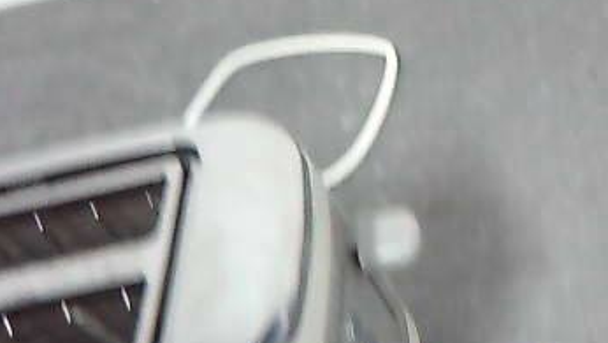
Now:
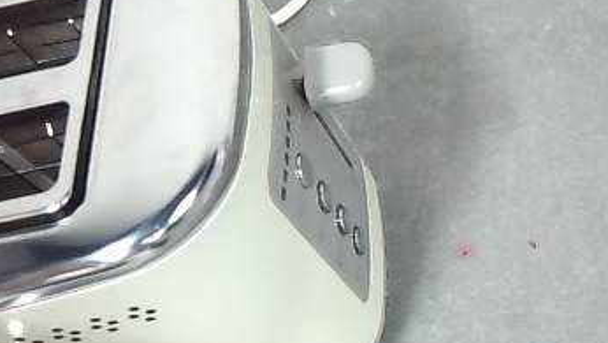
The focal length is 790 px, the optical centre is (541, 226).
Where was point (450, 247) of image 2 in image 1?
out of view
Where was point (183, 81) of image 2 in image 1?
[251, 254]
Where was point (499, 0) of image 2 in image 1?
[534, 159]
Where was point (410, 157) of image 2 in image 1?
[451, 307]
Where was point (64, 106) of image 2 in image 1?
[142, 282]
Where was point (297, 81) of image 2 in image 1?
[351, 245]
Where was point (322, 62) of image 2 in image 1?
[373, 228]
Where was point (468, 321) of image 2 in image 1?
out of view
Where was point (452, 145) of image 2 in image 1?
[491, 295]
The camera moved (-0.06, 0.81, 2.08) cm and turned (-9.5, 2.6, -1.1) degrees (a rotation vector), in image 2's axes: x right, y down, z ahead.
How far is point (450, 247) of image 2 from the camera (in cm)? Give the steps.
Match in image 1: out of view, so can't triangulate
Depth ≈ 42.9 cm
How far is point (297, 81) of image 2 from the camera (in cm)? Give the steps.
Match in image 1: (351, 245)
Lens distortion: small
Corrected for the turn = (351, 245) rotated by (9.5, -2.6, 1.1) degrees = (311, 109)
Shift in y = 109 - 81 = 28 px
Pixels from centre = 109 - 226 = -117 px
Depth = (focal length · move down - pixels from centre · move ahead) / shift = (790 · 0.81 - (-117) · 2.08) / 28 = (639.9 - (-243.36)) / 28 = 883.26 / 28 = 31.5 cm
